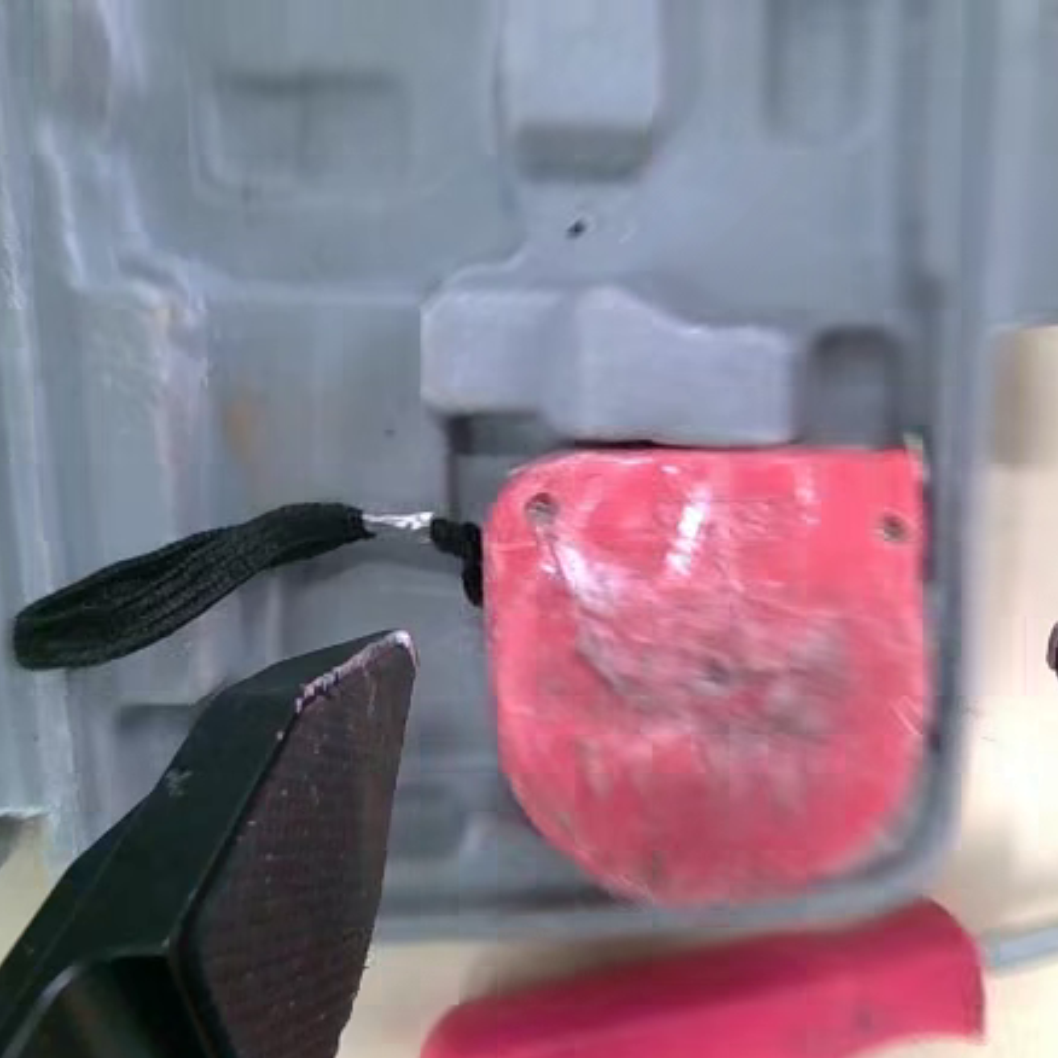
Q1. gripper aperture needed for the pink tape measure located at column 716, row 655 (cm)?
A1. I'd say 5.2 cm.

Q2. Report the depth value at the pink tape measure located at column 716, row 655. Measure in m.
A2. Roughly 0.109 m.

